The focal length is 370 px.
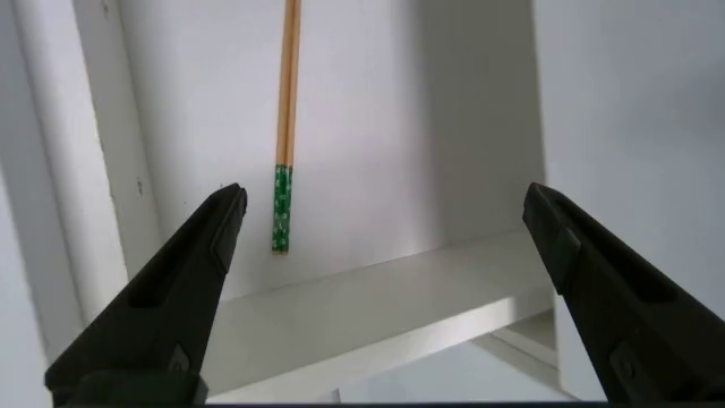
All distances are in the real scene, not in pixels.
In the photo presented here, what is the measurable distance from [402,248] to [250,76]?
190 mm

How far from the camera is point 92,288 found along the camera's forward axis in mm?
154

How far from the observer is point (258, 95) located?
0.283 meters

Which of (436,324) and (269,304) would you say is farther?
(269,304)

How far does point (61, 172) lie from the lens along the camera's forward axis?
0.148 metres

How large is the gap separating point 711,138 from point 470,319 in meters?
0.135

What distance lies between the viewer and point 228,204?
10.8 centimetres

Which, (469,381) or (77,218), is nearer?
(77,218)

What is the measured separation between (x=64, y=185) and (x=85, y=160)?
13 millimetres

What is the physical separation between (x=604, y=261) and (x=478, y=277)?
17.8 centimetres

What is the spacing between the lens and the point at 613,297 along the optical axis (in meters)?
0.078

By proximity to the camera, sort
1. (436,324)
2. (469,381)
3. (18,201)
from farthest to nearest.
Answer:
(469,381) → (436,324) → (18,201)

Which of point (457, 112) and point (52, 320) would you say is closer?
point (52, 320)

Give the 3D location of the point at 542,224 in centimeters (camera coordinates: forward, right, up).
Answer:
(10.9, 5.5, -0.5)

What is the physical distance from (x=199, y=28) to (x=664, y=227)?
0.295 m

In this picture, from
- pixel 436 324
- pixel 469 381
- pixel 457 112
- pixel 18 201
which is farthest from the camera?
pixel 457 112

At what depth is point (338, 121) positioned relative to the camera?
306 millimetres

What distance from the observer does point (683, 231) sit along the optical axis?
125 millimetres

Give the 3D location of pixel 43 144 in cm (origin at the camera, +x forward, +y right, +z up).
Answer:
(14.1, -12.1, 2.4)

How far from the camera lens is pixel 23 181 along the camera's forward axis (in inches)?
5.00

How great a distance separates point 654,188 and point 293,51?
0.813 feet

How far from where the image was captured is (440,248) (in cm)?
33.7

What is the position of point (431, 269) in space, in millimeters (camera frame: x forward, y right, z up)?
(287, 57, -48)
